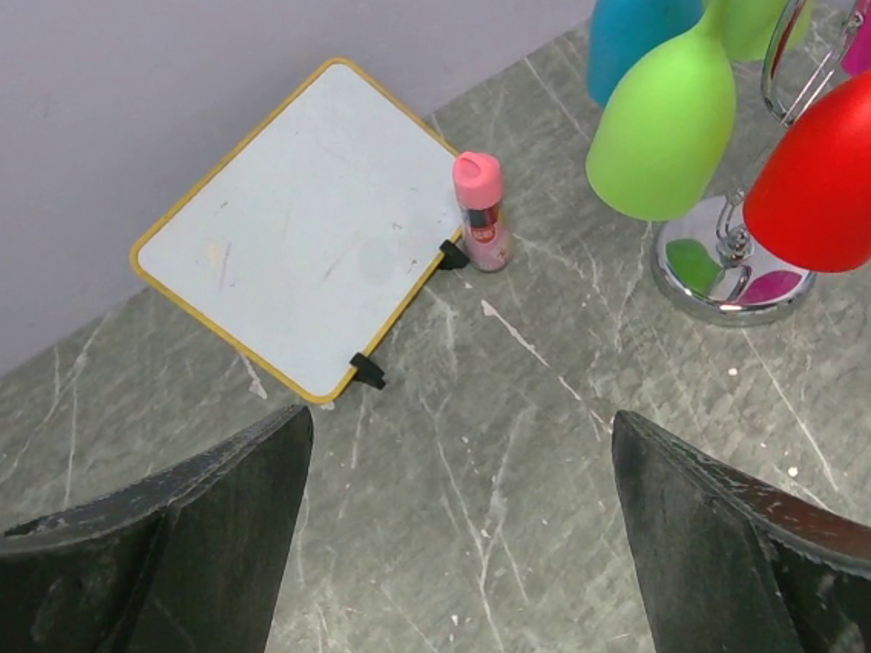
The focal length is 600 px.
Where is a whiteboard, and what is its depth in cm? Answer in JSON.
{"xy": [305, 242], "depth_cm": 55.4}
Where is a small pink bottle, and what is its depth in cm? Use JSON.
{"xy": [479, 186], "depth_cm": 50.7}
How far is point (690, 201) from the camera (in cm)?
39.1
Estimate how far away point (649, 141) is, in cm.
35.0
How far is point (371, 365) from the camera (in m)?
0.542
